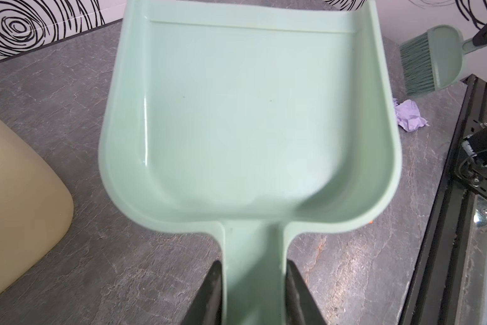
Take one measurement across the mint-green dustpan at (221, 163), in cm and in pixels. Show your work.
Actual size: about 13.4 cm
Edges: (98, 155), (400, 175)
Size in the image = sqrt((400 - 98)^2 + (175 - 155)^2) = 303 px
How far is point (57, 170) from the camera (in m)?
0.292
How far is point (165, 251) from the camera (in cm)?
26.5
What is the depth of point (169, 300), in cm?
24.2
